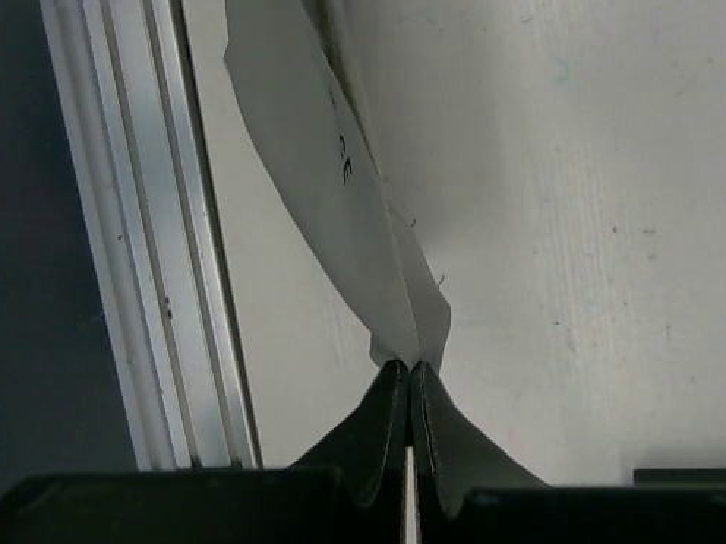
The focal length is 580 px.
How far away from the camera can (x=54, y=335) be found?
421mm

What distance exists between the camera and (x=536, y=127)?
1.093 ft

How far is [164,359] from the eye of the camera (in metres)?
0.407

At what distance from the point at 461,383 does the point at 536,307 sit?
0.225 ft

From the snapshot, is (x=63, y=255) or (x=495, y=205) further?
(x=63, y=255)

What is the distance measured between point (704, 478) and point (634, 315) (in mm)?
109

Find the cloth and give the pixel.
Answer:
[331,154]

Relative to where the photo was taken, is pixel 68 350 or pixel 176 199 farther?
pixel 68 350

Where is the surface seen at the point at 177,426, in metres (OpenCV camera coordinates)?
(-0.128, 0.107, 0.412)

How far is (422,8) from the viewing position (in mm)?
338

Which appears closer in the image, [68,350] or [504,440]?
[504,440]

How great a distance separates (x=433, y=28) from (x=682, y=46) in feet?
0.470

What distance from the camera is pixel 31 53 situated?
39.5 centimetres

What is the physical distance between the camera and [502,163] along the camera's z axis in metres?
0.341

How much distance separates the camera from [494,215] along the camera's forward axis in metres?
0.346

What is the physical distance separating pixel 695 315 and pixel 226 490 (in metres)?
0.355

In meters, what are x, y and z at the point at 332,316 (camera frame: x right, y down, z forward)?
(-0.019, 0.029, 0.380)

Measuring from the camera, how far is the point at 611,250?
333 millimetres
